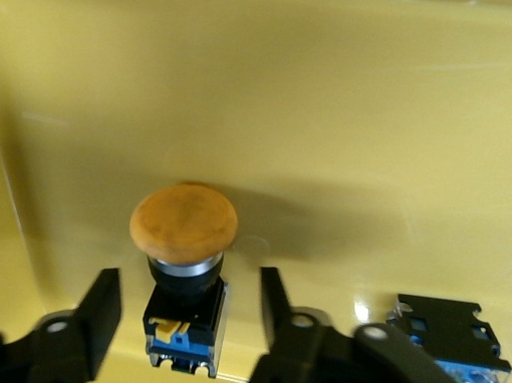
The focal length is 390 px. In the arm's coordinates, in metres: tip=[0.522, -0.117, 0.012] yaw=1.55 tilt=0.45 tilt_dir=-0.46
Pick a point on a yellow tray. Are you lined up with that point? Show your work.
Yellow tray: pixel (320, 61)
Spot straight below the gripper: (189, 285)
Gap right in the picture ≈ 0.043 m
Gap up in the picture ≈ 0.095 m
Picture right, in the arm's axes = (cos(yaw), sin(yaw)) = (cos(1.55), sin(1.55)) = (0.021, 1.000)
Picture up, in the arm's axes = (-sin(yaw), cos(yaw)) = (-1.000, 0.021)
Move = gap right * picture right + gap up * picture up = 0.043 * (0.021, 1.000) + 0.095 * (-1.000, 0.021) = (-0.094, 0.045) m
New position = tip + move = (0.522, -0.117) + (-0.094, 0.045) = (0.428, -0.072) m
Distance to move = sqrt((-0.094)^2 + 0.045^2) = 0.104 m
Lined up (within 0.02 m)? 0.104 >= 0.02, so no
